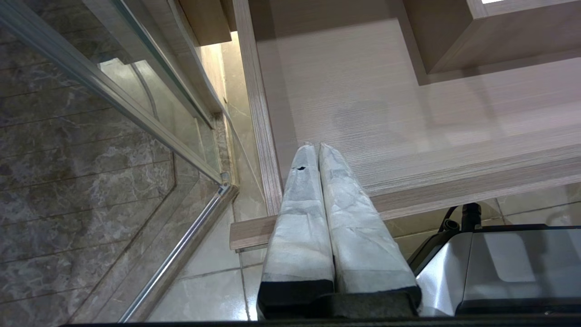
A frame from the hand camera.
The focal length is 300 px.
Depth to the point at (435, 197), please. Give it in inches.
9.7 in.

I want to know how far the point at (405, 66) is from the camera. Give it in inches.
17.5 in.

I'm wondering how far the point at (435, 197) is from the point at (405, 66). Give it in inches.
10.8 in.

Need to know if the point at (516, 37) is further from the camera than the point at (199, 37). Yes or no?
No.

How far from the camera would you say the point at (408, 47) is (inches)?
17.7 in.

